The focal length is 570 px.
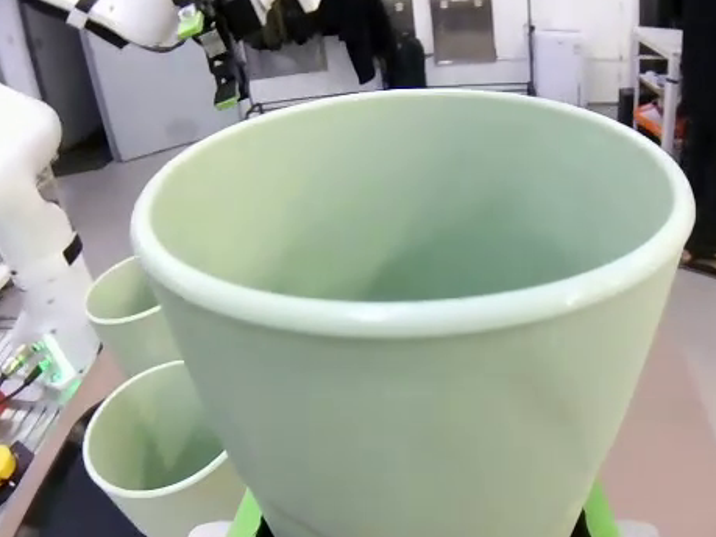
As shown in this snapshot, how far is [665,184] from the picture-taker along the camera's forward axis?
70 millimetres

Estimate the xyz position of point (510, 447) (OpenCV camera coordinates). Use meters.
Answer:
(0.018, 0.021, 0.063)

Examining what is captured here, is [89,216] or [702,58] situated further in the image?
[89,216]

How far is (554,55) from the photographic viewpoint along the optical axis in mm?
3470

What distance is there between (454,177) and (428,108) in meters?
0.015

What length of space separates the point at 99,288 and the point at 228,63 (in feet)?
1.025

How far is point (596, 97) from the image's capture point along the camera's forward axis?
3748mm

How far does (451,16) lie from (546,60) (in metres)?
0.711

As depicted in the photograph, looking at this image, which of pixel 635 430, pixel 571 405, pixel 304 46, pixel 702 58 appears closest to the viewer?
pixel 571 405

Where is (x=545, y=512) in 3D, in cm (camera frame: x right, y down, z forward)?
(2.8, 3.6, 7.6)

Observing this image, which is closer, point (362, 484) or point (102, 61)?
point (362, 484)

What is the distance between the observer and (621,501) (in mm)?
331

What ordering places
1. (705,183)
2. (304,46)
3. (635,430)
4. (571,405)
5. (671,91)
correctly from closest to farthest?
(571,405), (635,430), (705,183), (671,91), (304,46)

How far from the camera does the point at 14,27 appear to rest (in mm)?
4022

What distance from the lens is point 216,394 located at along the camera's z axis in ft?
0.230

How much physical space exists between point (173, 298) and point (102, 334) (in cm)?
30.7

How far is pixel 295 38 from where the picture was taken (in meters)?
3.545

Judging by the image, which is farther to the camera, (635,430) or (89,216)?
(89,216)

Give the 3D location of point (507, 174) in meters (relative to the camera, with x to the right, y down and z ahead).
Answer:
(0.029, -0.019, 0.107)

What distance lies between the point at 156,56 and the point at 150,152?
78.0cm

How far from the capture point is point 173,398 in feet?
0.927

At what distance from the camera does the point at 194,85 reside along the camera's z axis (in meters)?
3.981

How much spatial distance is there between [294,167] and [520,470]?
0.070 m
